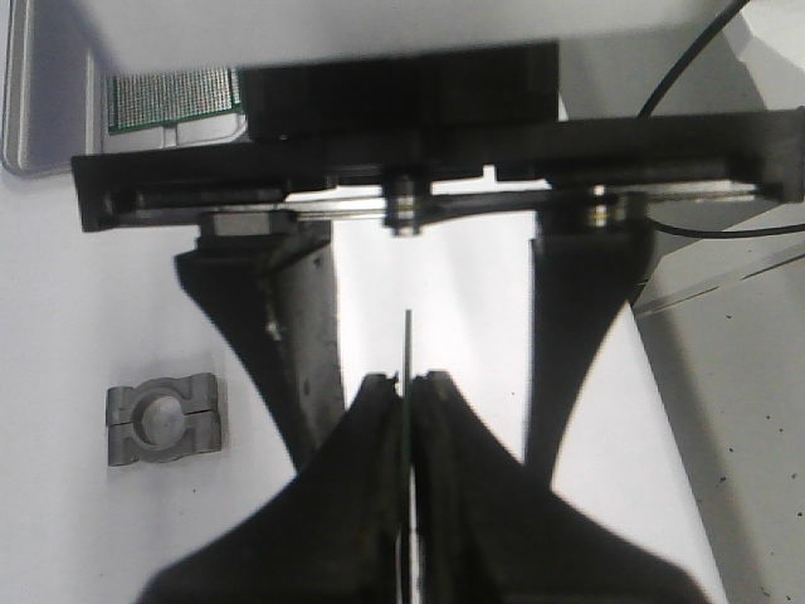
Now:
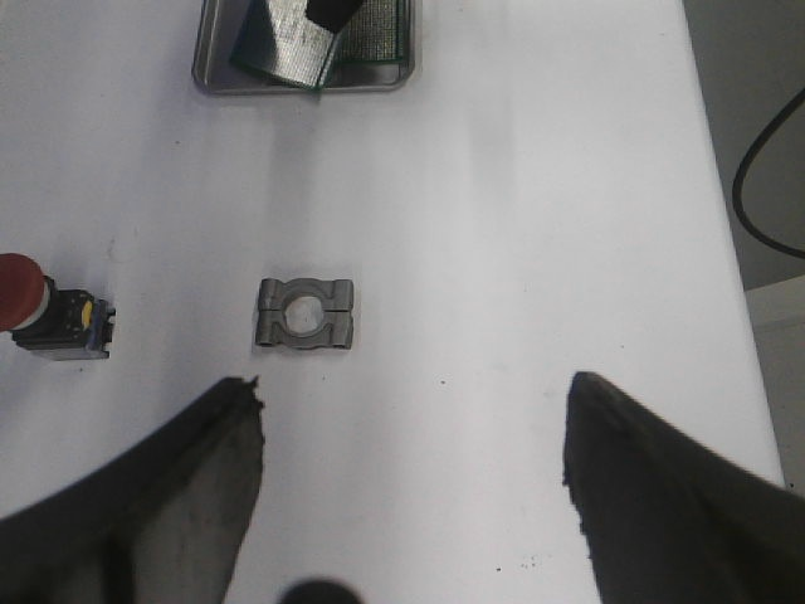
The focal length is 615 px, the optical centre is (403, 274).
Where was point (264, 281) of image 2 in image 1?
[110, 391]
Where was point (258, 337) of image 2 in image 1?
[111, 458]
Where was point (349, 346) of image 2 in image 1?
[217, 448]
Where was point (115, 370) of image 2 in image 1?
out of view
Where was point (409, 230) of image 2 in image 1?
hidden
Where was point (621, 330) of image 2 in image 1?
[510, 376]
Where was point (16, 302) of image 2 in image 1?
out of view
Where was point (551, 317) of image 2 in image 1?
hidden
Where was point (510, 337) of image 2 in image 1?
hidden
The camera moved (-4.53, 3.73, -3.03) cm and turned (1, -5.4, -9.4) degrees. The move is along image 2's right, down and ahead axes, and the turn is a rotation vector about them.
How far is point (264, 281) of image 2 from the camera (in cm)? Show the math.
In image 1: (110, 391)
Lens distortion: small
Corrected for the turn = (110, 391) rotated by (-1, 5.4, 9.4) degrees = (162, 354)
Disparity in x = 162 - 264 = -102 px
Pixels from centre = 162 - 403 = -241 px
Depth = (focal length × move right - pixels from centre × move ahead) / disparity = (615 × (-4.53) - (-241) × (-3.03)) / (-102) = (-2785.95 - 730.23) / (-102) = -3516.18 / (-102) = 34.5 cm
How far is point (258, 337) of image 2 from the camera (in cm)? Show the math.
In image 1: (111, 458)
Lens distortion: small
Corrected for the turn = (111, 458) rotated by (-1, 5.4, 9.4) degrees = (152, 418)
Disparity in x = 152 - 258 = -106 px
Pixels from centre = 152 - 403 = -251 px
Depth = (focal length × move right - pixels from centre × move ahead) / disparity = (615 × (-4.53) - (-251) × (-3.03)) / (-106) = (-2785.95 - 760.53) / (-106) = -3546.48 / (-106) = 33.5 cm
